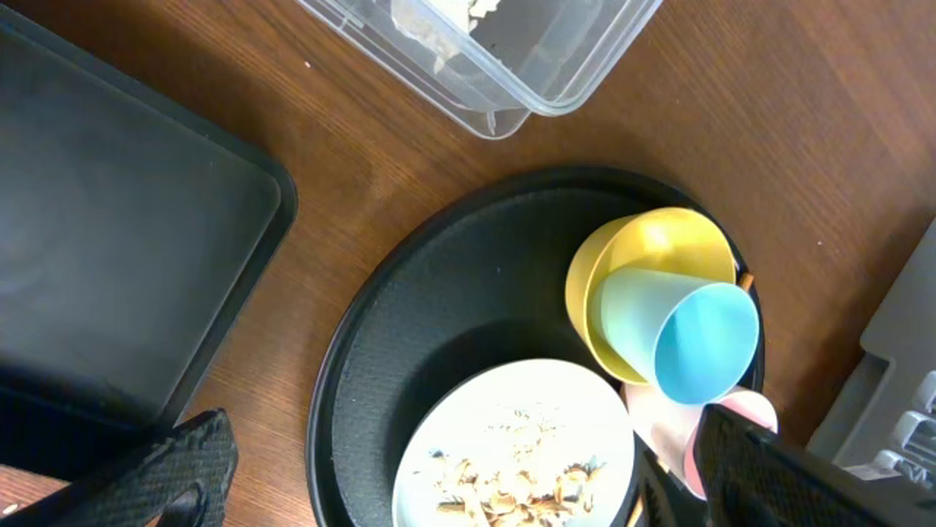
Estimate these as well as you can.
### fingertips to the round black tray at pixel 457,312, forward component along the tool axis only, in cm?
20.3 centimetres

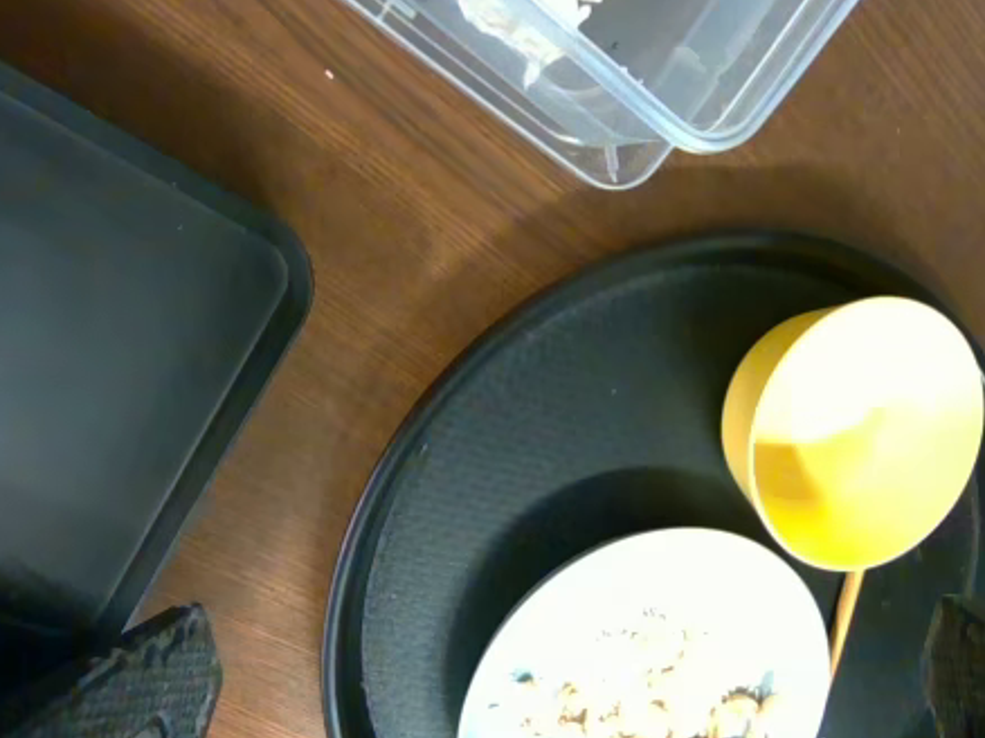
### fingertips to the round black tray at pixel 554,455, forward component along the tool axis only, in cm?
20.2 centimetres

